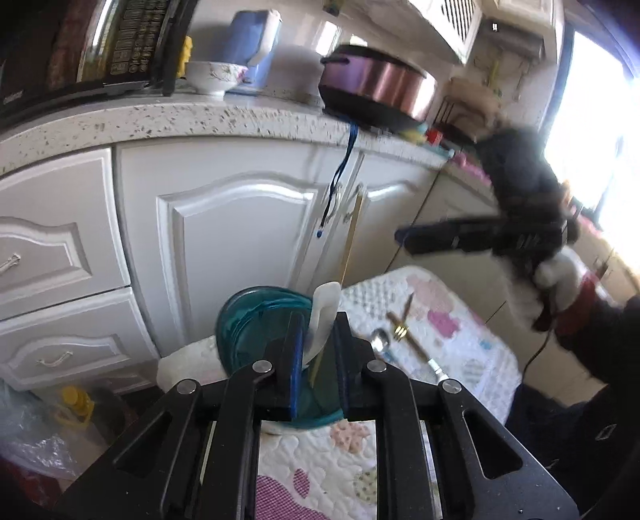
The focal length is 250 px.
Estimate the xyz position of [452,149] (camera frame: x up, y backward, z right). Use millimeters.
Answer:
(545, -973, 659)

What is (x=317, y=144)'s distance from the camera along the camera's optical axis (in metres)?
0.386

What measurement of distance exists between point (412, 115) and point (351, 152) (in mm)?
277

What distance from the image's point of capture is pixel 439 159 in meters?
0.655

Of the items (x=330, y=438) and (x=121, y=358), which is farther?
(x=121, y=358)

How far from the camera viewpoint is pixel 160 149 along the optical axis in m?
0.238

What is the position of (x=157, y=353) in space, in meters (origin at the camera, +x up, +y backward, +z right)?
(-0.205, -0.441, -0.356)

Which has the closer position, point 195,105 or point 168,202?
point 195,105

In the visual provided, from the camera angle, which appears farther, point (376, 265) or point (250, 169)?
point (376, 265)

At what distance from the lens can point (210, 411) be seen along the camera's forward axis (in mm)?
65

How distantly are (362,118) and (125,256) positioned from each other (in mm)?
632

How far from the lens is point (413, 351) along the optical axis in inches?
14.59

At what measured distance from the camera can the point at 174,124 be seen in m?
0.217

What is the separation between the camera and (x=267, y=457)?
7.68 inches

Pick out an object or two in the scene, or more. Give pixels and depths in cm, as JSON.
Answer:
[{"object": "smooth white spoon", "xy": [324, 320], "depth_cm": 12.0}]

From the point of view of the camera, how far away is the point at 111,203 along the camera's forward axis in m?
0.222

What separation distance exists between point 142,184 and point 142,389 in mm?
593

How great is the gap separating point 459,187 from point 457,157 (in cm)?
10.7
